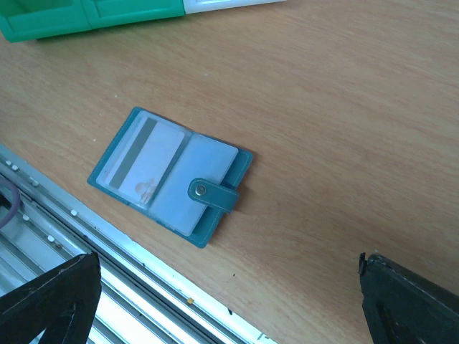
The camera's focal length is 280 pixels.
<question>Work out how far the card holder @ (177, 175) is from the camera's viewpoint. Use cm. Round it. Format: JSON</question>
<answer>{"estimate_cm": 29}</answer>
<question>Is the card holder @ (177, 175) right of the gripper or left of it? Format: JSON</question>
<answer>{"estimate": "left"}</answer>
